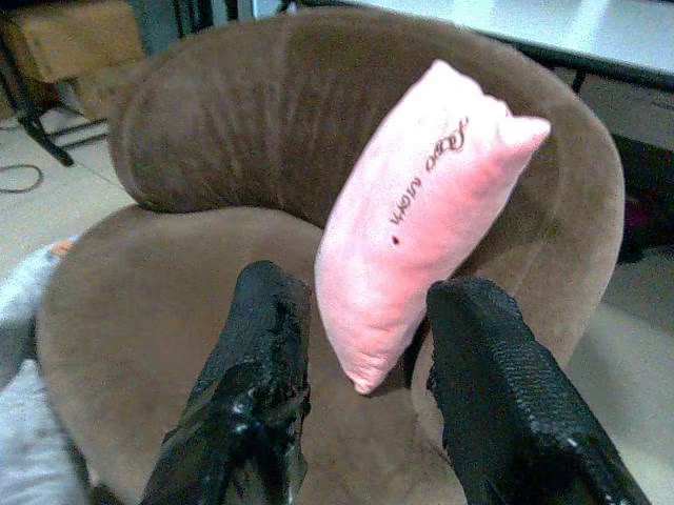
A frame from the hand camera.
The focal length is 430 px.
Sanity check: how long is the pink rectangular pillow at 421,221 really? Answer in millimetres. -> About 352 millimetres.
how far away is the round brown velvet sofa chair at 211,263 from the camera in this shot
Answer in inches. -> About 28.2 inches.
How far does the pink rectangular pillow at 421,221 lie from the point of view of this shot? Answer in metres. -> About 0.441 metres.
